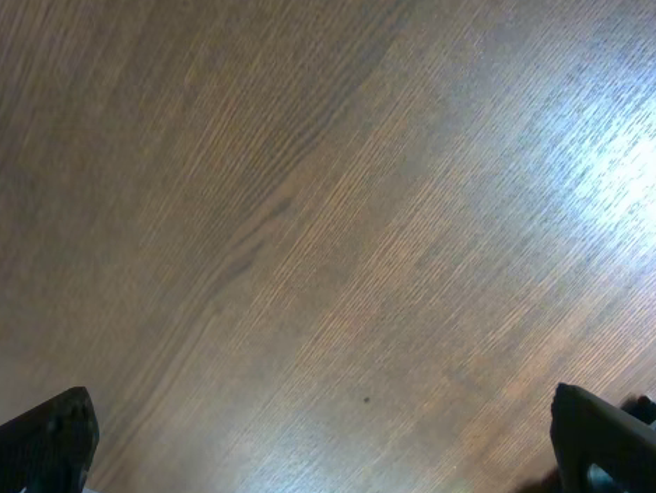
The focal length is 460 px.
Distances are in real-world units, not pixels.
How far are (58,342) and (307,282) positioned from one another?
201mm

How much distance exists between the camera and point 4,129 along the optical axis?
0.290 metres

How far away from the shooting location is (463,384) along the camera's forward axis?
359mm

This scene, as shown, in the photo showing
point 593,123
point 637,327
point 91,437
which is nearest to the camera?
point 91,437

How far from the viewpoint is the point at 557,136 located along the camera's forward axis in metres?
0.296

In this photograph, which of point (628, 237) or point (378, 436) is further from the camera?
point (378, 436)

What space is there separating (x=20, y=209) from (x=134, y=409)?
0.586ft

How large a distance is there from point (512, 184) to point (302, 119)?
145 mm

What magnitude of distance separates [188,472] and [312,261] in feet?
0.738

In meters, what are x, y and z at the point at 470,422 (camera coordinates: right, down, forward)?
(0.116, 0.142, 0.371)

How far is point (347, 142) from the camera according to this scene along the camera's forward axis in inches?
11.64

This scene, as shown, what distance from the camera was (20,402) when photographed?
1.188ft

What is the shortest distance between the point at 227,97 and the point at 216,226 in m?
0.086

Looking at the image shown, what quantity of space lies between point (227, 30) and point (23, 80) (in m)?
0.136

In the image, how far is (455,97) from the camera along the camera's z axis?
0.287 m

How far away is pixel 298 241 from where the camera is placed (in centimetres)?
31.8

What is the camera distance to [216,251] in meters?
0.320

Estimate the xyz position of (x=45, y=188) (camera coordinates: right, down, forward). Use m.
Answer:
(-0.194, -0.040, 0.303)

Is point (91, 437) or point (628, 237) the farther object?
point (628, 237)

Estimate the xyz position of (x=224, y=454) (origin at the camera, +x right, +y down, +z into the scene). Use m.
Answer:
(-0.088, 0.176, 0.381)

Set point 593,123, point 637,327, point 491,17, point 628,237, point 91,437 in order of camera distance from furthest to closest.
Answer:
point 637,327, point 628,237, point 593,123, point 491,17, point 91,437

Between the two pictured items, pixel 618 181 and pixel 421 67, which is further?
pixel 618 181

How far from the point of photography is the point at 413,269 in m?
0.326
